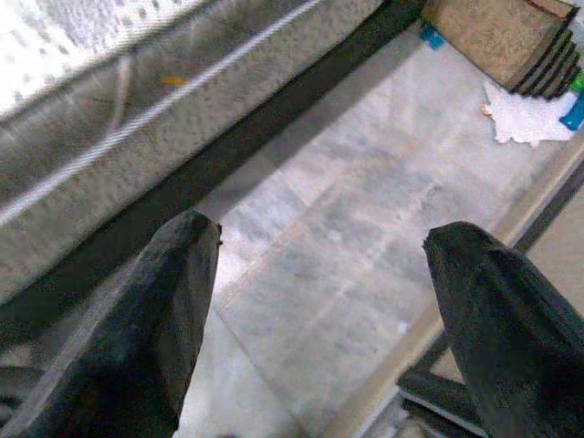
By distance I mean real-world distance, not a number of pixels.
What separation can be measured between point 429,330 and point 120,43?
62.5 centimetres

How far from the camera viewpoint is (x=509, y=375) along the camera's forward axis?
6.7 cm

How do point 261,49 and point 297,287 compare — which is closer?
point 261,49

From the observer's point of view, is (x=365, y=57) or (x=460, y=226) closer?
(x=460, y=226)

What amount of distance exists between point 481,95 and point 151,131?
2.451ft

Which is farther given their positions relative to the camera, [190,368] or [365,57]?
[365,57]

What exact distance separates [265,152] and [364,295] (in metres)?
0.332

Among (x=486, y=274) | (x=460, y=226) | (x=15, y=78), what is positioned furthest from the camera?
(x=15, y=78)

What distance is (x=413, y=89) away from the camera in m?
0.817

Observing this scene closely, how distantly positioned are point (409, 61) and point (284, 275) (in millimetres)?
556

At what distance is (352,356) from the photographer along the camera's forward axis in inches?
26.06

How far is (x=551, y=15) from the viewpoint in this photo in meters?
0.724

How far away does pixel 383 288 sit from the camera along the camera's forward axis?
27.54 inches

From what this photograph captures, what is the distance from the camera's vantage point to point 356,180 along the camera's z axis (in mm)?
745

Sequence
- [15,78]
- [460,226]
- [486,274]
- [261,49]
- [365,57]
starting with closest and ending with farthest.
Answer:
[486,274]
[460,226]
[15,78]
[261,49]
[365,57]

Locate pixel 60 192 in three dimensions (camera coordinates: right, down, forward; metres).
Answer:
(-0.238, -0.024, 0.377)

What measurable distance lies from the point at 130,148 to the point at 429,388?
0.516 meters

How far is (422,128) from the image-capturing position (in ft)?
2.622

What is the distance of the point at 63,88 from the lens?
0.313 meters

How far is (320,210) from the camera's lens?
0.717 meters

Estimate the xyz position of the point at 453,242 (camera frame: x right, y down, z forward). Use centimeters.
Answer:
(3.8, 0.6, 8.8)

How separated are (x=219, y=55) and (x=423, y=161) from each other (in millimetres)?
522

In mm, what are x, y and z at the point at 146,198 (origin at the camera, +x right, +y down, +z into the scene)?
(-210, -24, 531)
